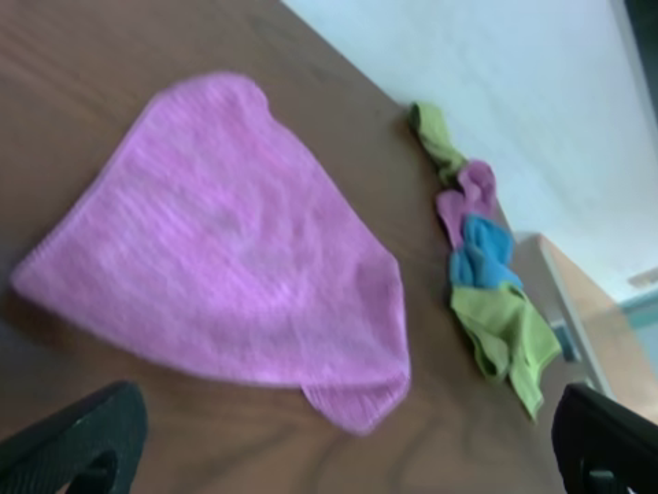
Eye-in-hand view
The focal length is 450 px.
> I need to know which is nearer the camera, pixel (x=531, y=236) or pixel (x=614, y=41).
Pixel (x=614, y=41)
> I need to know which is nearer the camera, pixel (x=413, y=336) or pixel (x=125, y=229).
Pixel (x=125, y=229)
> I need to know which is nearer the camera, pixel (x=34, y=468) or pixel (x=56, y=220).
Pixel (x=34, y=468)
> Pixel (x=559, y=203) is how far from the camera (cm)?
~117.1 cm
